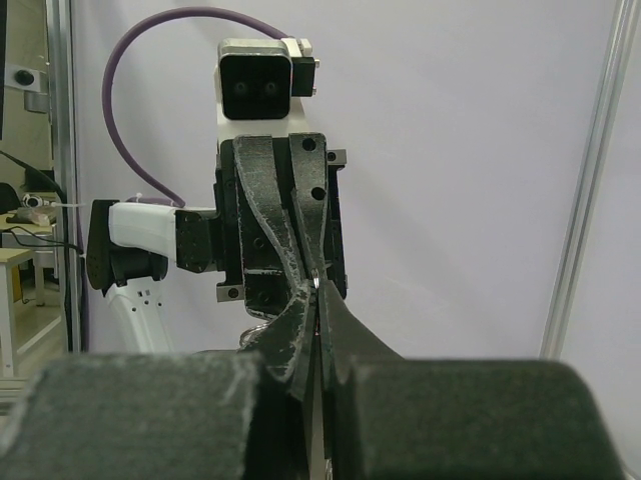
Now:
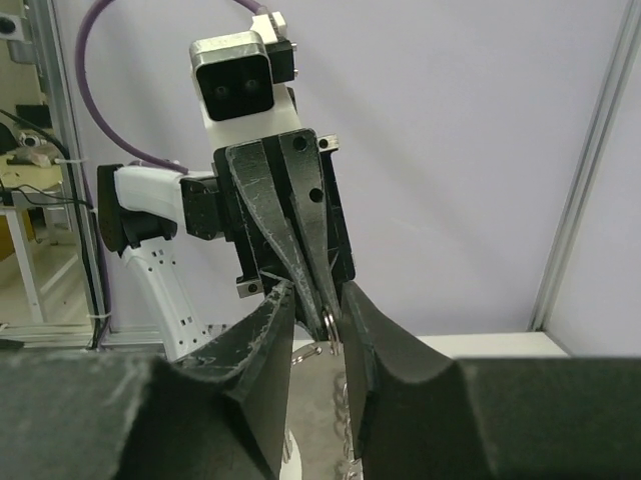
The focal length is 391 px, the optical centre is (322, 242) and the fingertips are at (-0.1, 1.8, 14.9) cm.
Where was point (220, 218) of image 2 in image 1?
[213, 245]
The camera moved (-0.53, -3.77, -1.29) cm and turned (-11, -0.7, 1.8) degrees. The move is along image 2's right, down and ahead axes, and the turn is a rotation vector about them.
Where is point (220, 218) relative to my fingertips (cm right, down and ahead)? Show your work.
Match in image 1: (213, 245)
Lens distortion: small
Without the rotation = (213, 245) rotated by (11, 0.7, -1.8) degrees = (215, 173)
Parallax in y = 173 - 218 = -45 px
Pixels from centre = 173 - 242 = -69 px
Depth = (focal length * move down - pixels from centre * move ahead) / parallax = (391 * (-3.77) - (-69) * (-1.29)) / (-45) = (-1474.07 - 89.01) / (-45) = -1563.08 / (-45) = 34.7 cm
Right of the camera = (x - centre x) * depth / focal length = (220 - 322) * 34.7 / 391 = -9.1 cm
Down from the camera = (y - centre y) * depth / focal length = (218 - 242) * 34.7 / 391 = -2.1 cm
Offset = (right, down, depth) - fingertips = (-9.1, -2.1, 34.7) - (-0.1, 1.8, 14.9) = (-9.0, -3.9, 19.8) cm
Between the fingers? no
